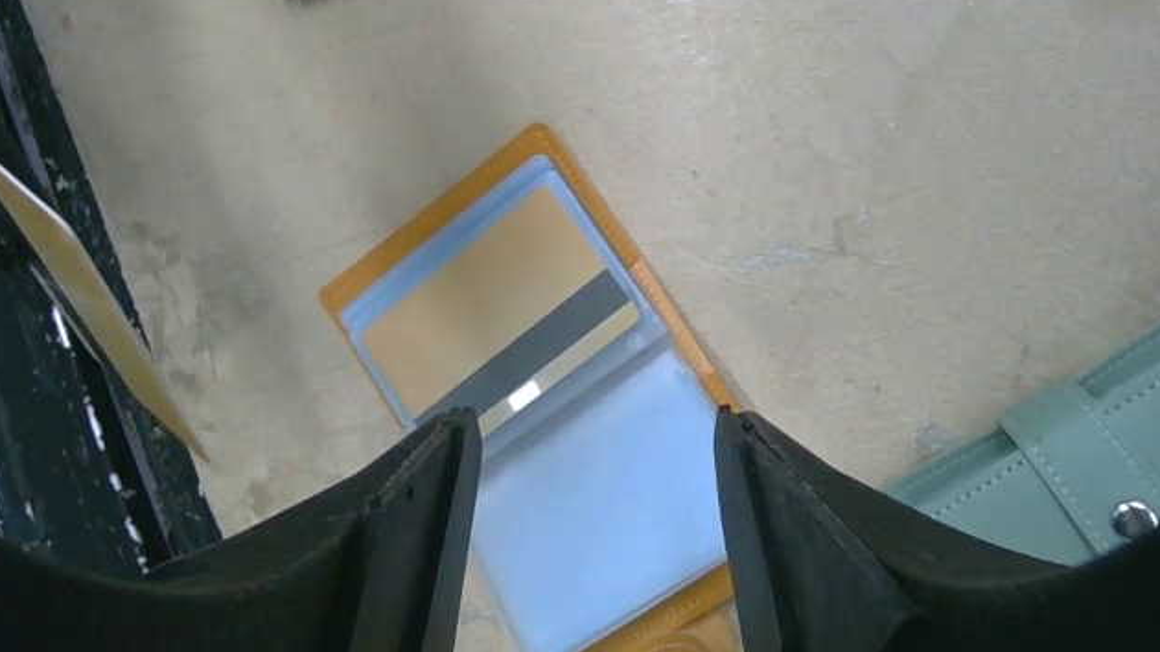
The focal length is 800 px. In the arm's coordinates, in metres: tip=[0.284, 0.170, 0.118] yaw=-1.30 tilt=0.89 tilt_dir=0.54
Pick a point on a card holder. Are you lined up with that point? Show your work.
Card holder: at (503, 314)
Where the gripper would land, going straight down: (697, 404)
Offset right in the image ≈ -0.064 m
Offset up in the image ≈ 0.028 m
Image right, in the arm's axes = (cos(yaw), sin(yaw)) = (cos(-1.30), sin(-1.30)) = (0.267, -0.964)
Image up, in the arm's axes = (-sin(yaw), cos(yaw)) = (0.964, 0.267)
Move = offset right × image right + offset up × image up = -0.064 × (0.267, -0.964) + 0.028 × (0.964, 0.267) = (0.010, 0.069) m
Goal = tip + move = (0.284, 0.170) + (0.010, 0.069) = (0.294, 0.239) m
Distance to move = √(0.010² + 0.069²) = 0.070 m
Lined up (within 0.02 m)? 0.070 ≥ 0.02, so no
